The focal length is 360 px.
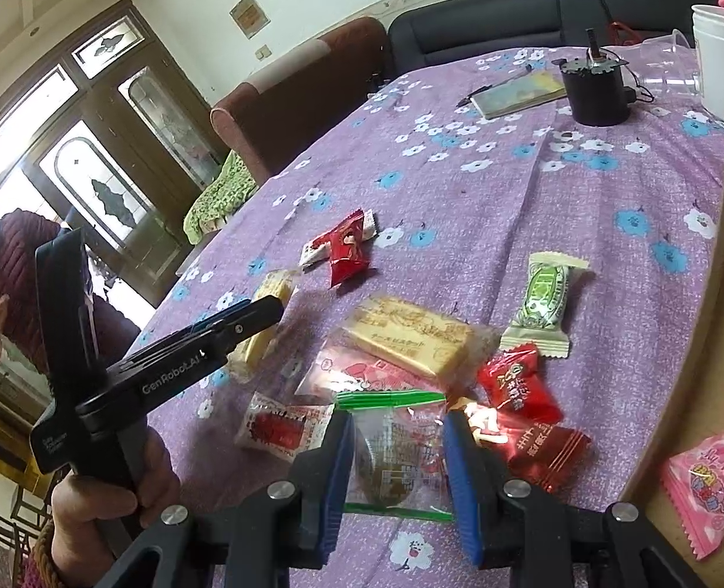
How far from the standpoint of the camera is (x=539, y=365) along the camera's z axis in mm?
150

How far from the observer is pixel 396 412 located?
0.392 feet

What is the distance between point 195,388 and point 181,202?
3.171 m

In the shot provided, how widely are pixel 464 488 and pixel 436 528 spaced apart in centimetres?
6.9

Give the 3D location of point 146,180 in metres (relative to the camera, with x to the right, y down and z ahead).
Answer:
(-1.893, -1.019, 2.646)

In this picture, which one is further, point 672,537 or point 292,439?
point 292,439

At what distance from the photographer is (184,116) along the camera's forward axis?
2.766m

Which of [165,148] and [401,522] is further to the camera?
[165,148]

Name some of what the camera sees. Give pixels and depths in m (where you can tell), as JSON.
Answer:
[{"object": "yellow biscuit pack", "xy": [414, 339], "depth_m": 0.177}, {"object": "clear candy packet", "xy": [396, 459]}]

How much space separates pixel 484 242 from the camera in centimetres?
21.9

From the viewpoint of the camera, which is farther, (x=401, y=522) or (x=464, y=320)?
(x=464, y=320)

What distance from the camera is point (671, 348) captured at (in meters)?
0.115

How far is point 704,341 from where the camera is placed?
0.316 ft

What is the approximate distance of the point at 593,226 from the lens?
178mm

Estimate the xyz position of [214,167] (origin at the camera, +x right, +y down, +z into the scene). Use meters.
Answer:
(-1.428, -1.222, 3.114)

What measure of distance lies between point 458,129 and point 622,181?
0.211m

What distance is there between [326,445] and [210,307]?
0.313m

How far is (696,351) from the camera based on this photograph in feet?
0.281
